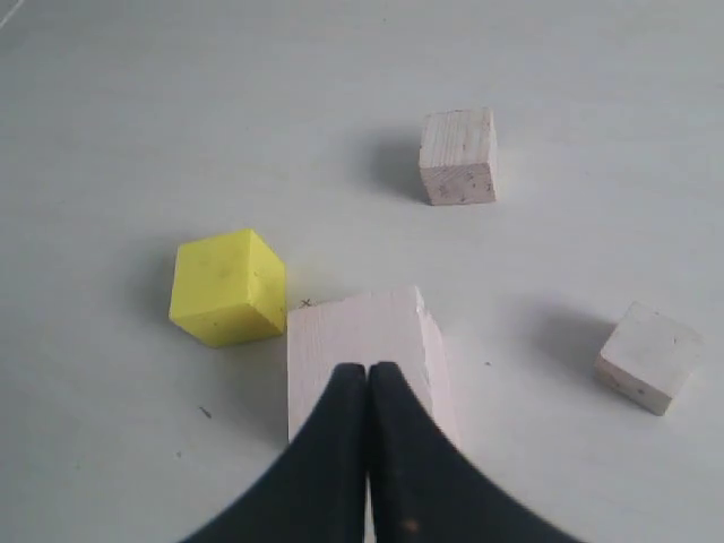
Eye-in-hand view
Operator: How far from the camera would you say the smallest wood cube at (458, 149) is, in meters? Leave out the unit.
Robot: 0.393
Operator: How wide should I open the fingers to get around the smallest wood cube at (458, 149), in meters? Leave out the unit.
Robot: 0.053
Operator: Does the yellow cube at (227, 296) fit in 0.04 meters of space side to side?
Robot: No.
